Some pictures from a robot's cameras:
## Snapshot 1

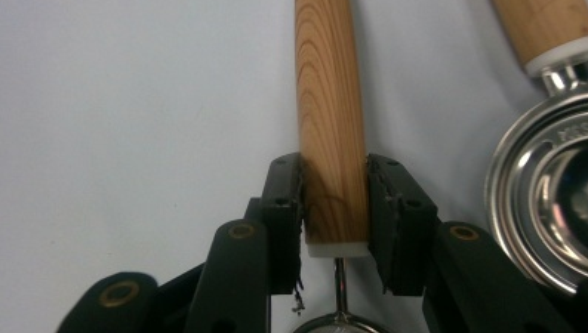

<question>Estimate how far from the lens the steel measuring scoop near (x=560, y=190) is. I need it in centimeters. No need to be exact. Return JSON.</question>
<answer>{"estimate_cm": 10}</answer>
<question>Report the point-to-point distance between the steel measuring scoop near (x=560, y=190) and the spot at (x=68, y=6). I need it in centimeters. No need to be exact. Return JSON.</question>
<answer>{"estimate_cm": 22}</answer>
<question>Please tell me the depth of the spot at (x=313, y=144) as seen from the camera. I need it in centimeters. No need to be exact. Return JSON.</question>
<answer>{"estimate_cm": 9}</answer>
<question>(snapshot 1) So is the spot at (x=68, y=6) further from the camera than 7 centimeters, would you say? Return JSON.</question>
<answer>{"estimate": true}</answer>
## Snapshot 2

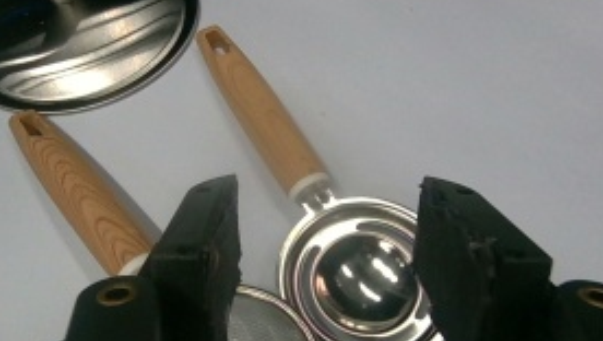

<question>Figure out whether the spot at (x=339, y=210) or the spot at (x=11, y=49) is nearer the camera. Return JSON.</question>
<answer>{"estimate": "spot at (x=339, y=210)"}</answer>
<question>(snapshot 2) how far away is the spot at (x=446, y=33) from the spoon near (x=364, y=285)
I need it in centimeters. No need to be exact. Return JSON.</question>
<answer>{"estimate_cm": 17}</answer>
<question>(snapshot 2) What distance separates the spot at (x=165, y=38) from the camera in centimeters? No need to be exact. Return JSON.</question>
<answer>{"estimate_cm": 28}</answer>
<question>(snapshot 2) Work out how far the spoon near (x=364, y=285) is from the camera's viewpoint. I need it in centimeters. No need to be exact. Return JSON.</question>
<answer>{"estimate_cm": 19}</answer>
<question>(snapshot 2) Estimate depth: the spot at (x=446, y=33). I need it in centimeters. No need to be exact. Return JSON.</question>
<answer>{"estimate_cm": 28}</answer>
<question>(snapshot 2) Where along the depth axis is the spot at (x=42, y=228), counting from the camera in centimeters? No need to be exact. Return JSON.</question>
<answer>{"estimate_cm": 22}</answer>
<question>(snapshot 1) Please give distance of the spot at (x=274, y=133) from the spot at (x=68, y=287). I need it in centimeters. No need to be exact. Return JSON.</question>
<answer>{"estimate_cm": 11}</answer>
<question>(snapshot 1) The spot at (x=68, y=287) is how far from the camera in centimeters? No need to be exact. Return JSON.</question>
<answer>{"estimate_cm": 14}</answer>
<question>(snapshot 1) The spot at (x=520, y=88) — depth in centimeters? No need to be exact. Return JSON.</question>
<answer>{"estimate_cm": 11}</answer>
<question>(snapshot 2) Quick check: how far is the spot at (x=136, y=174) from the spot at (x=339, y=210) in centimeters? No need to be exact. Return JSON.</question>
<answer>{"estimate_cm": 10}</answer>
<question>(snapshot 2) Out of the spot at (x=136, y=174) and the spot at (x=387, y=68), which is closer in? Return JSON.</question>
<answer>{"estimate": "spot at (x=136, y=174)"}</answer>
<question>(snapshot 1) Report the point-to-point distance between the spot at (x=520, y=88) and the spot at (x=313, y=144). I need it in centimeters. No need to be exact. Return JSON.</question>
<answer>{"estimate_cm": 8}</answer>
